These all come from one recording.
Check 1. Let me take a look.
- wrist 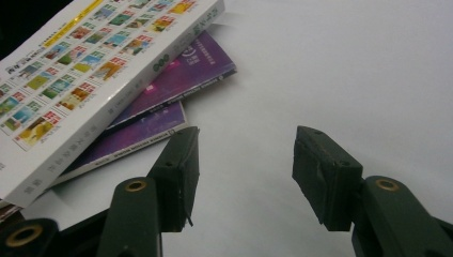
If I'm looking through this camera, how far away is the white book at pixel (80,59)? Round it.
around 23 cm
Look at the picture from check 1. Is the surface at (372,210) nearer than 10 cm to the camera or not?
yep
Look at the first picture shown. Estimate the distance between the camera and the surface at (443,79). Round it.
around 16 cm
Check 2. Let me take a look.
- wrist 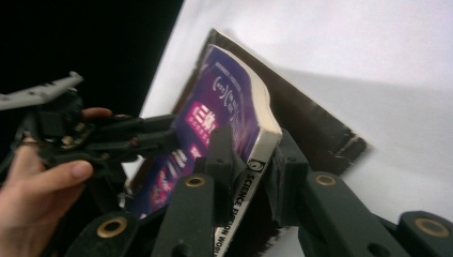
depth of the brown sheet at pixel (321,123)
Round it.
around 14 cm
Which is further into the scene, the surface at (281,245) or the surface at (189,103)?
the surface at (189,103)
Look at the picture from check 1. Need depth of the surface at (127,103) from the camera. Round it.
around 20 cm
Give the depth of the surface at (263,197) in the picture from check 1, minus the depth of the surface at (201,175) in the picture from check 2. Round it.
7 cm
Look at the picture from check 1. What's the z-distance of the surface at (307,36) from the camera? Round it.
around 23 cm
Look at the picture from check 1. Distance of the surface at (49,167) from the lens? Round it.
around 17 cm
